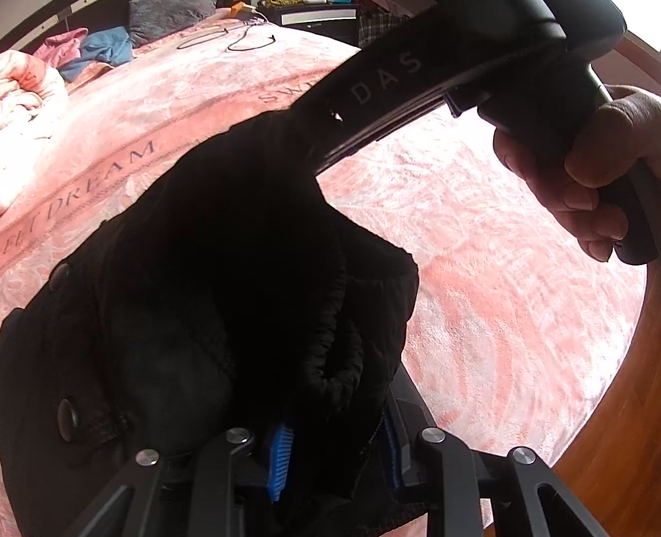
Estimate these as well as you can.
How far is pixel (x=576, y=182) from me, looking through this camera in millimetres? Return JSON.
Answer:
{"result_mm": 89}
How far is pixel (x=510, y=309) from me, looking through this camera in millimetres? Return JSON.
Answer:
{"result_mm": 223}
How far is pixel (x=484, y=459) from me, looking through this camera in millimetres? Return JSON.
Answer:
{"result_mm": 64}
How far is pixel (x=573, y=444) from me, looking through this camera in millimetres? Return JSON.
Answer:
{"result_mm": 155}
